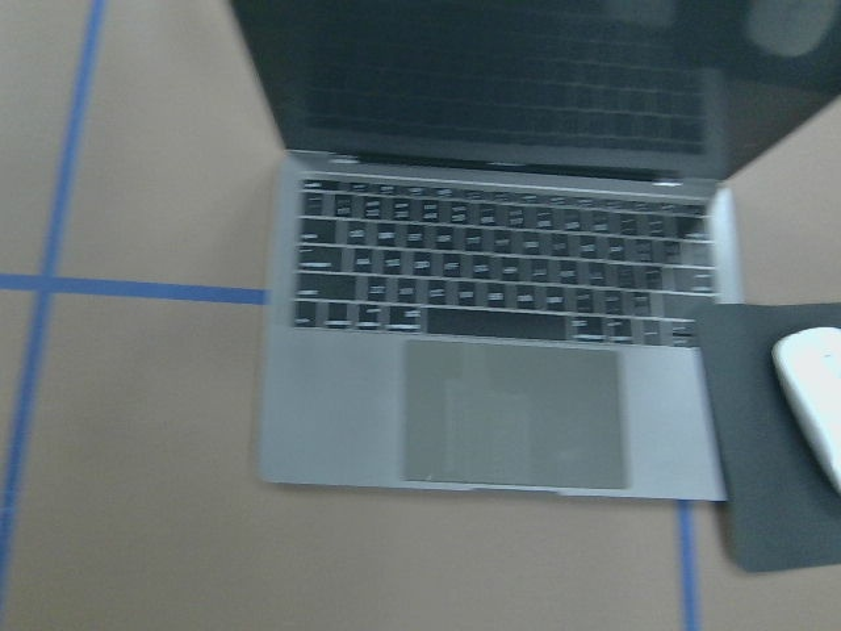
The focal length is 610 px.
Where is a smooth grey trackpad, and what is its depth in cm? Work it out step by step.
Pixel: (501, 413)
Edge pixels: (406, 410), (620, 420)
Apparent size = sqrt((620 - 406)^2 + (420 - 410)^2) = 214 px
True size ≈ 13.4 cm
Depth = focal length * true size / apparent size = 610 * 13.4 / 214 = 38.2 cm
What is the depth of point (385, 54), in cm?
30.0
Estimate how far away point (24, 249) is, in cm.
37.9
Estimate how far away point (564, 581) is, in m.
0.357
